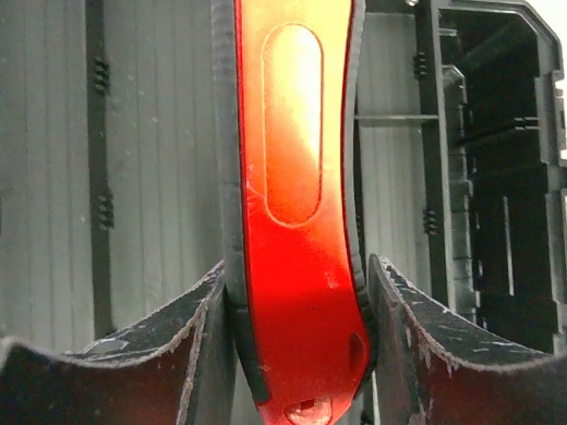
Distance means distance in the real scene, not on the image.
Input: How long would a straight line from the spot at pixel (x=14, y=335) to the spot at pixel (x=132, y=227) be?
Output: Approx. 7.5cm.
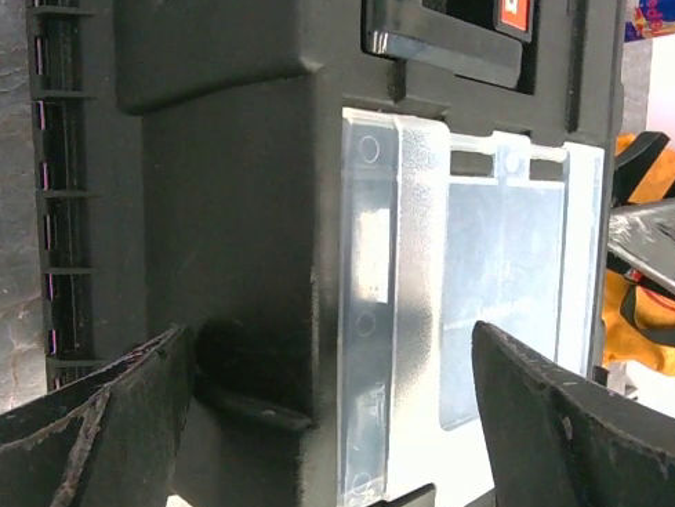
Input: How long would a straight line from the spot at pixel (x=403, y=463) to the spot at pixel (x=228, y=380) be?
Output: Approx. 5.4cm.
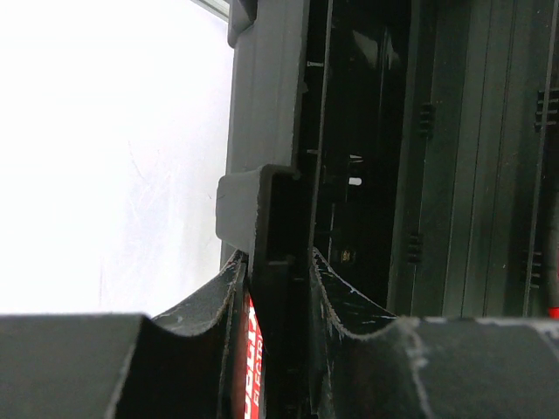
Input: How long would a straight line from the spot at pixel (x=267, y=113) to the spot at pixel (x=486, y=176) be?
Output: Approx. 17.2cm.
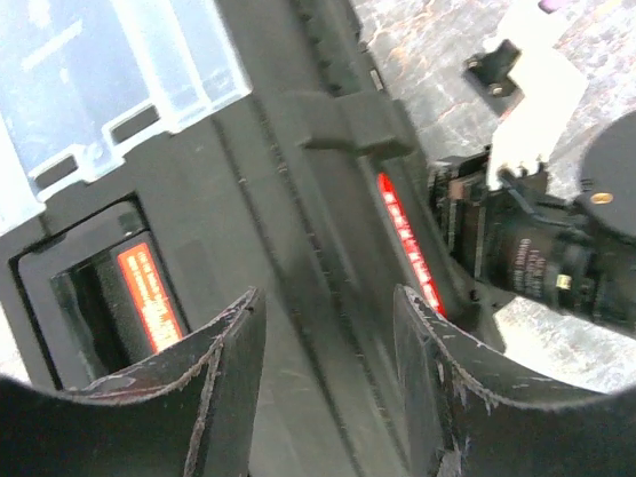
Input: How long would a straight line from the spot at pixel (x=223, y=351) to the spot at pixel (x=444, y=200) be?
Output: Approx. 17.8cm.
